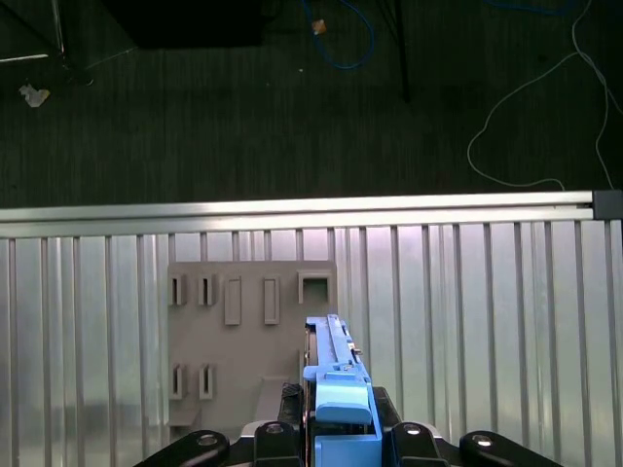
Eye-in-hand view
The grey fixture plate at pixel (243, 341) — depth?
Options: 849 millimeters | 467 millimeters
467 millimeters
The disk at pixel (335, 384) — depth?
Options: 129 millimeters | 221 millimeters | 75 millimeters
129 millimeters
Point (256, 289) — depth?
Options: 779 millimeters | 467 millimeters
467 millimeters
